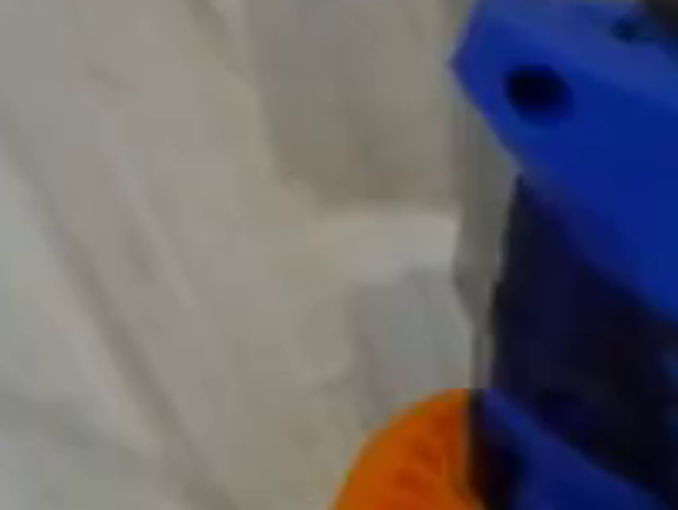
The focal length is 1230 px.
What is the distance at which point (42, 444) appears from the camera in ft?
0.86

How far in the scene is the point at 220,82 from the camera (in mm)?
228

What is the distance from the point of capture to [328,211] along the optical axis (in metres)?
0.24

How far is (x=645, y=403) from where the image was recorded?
155 mm

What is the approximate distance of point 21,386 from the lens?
258 mm

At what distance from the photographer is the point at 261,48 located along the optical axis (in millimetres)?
226

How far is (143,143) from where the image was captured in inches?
9.23

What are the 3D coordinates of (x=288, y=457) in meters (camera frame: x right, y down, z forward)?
(-0.010, 0.042, 0.262)

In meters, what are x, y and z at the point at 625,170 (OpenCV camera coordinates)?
(0.033, -0.010, 0.143)

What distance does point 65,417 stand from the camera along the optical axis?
10.26 inches

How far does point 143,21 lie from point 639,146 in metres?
0.11

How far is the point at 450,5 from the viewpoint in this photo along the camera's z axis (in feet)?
0.72

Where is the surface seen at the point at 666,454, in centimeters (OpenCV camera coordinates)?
(4.2, 2.6, 15.6)
